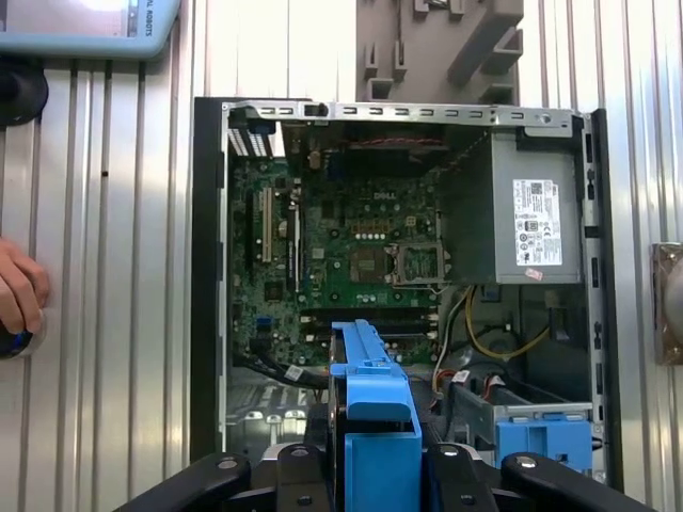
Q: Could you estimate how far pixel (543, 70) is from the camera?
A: Approximately 55.9 centimetres.
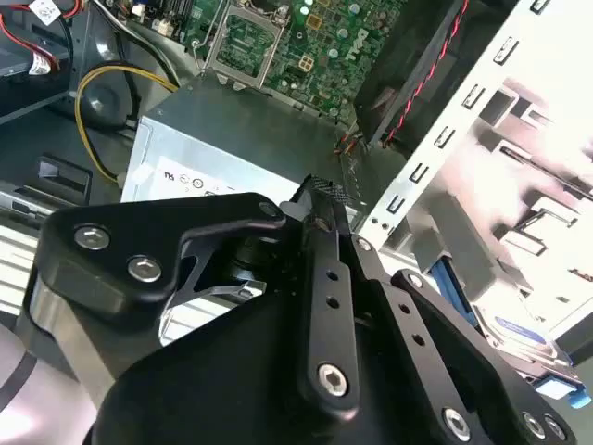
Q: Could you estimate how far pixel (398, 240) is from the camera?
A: Approximately 37.0 centimetres.
